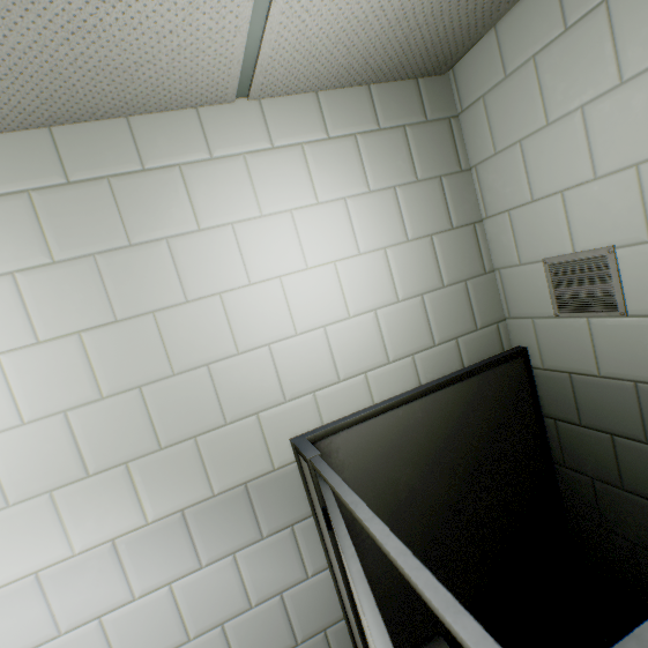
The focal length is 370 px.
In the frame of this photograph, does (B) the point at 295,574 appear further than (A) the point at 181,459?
Yes

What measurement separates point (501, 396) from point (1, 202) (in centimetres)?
211

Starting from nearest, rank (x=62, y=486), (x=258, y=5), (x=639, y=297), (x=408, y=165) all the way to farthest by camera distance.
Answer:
(x=258, y=5) < (x=62, y=486) < (x=639, y=297) < (x=408, y=165)

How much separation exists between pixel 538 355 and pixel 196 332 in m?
1.54

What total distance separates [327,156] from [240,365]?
0.94 m

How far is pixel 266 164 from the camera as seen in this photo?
1.48m

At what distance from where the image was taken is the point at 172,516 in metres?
1.36

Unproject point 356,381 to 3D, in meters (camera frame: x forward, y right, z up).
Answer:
(1.62, 0.14, -0.25)

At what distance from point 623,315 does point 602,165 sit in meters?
0.53

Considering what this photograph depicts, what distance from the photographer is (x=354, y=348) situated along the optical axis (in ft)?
5.29

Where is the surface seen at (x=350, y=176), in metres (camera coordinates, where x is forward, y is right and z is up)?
(1.61, 0.11, 0.63)

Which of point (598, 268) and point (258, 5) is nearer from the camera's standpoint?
point (258, 5)

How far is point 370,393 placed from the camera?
1639 millimetres

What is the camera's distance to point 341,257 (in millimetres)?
1591

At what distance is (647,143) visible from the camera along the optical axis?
1.19 metres

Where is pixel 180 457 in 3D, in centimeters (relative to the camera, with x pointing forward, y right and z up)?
(137, -55, -51)

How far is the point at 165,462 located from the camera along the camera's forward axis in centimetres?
135

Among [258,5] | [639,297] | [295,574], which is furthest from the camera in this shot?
[295,574]

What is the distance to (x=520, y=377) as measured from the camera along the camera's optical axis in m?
1.79

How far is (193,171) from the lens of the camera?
4.55 ft

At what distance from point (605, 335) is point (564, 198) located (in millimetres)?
548

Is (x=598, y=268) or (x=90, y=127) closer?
(x=90, y=127)

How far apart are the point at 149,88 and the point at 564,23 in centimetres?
139
